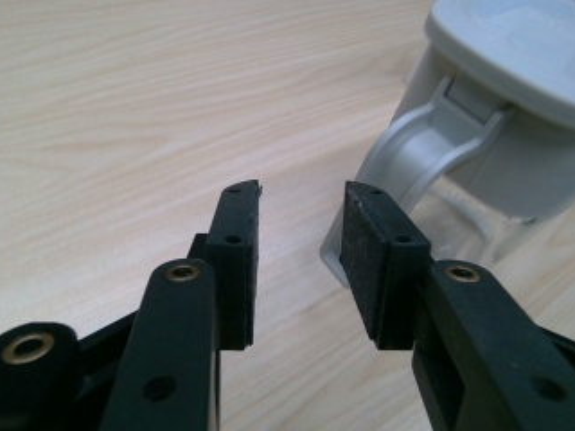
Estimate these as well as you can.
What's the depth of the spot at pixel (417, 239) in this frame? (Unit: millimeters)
81
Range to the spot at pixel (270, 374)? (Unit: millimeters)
155
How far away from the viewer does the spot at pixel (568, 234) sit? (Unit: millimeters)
240
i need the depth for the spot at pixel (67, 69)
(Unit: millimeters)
256
